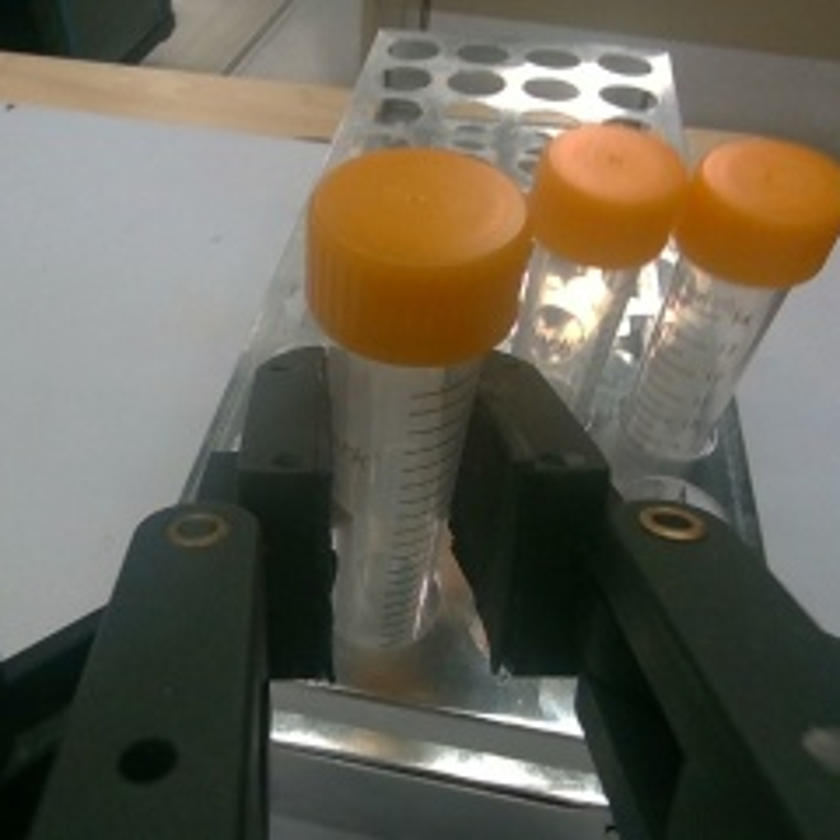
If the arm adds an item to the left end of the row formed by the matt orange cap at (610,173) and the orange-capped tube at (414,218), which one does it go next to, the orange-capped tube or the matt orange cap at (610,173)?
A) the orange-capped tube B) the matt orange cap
A) the orange-capped tube
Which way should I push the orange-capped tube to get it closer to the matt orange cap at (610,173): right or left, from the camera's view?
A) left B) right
B) right
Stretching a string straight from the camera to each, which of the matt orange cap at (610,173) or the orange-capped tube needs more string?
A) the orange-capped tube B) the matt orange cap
B) the matt orange cap
